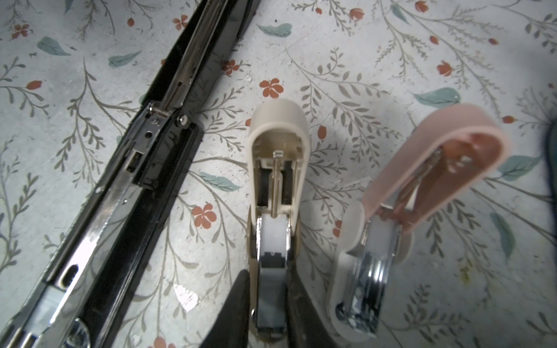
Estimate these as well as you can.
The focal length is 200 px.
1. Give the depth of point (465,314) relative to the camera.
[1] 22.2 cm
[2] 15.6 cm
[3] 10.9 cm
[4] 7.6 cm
[3] 10.9 cm
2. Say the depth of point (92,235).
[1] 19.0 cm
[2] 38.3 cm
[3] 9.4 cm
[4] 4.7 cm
[3] 9.4 cm
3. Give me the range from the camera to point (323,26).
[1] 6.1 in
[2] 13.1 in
[1] 6.1 in
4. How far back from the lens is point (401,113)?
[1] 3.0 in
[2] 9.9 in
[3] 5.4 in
[3] 5.4 in
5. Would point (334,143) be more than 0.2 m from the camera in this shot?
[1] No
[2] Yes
[1] No
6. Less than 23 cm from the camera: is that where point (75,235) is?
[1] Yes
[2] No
[1] Yes
